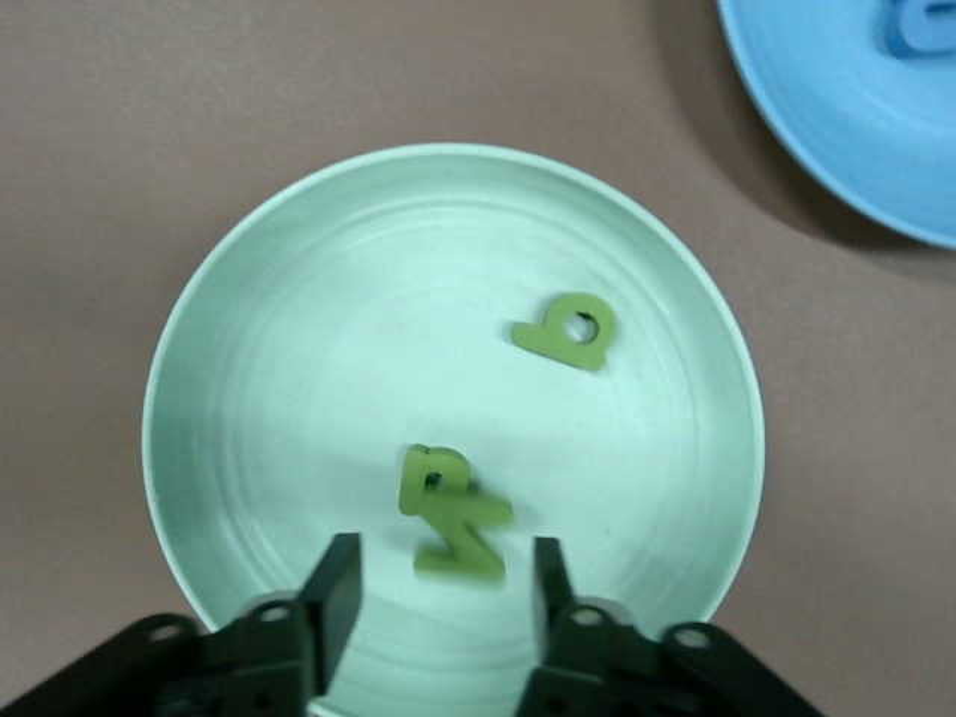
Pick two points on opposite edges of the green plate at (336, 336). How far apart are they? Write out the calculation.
Real span: about 19.4 cm
Edges: (171, 562), (719, 292)
Span in pixels = sqrt((719 - 171)^2 + (562 - 292)^2) = 611 px
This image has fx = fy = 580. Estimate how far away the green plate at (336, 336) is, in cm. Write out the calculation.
Distance = focal length * real span / span in pixels = 580 * 19.4 / 611 = 18.4 cm
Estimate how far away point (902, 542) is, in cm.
21.2
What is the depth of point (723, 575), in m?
0.189
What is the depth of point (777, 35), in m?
0.181
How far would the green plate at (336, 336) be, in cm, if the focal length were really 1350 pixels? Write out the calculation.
Distance = focal length * real span / span in pixels = 1350 * 19.4 / 611 = 42.9 cm
